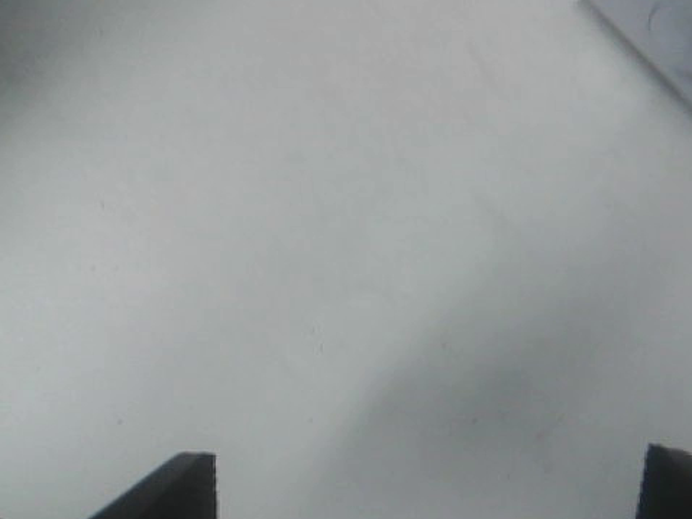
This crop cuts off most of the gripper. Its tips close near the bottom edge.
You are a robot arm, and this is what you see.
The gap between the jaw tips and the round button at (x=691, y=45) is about 220 mm.
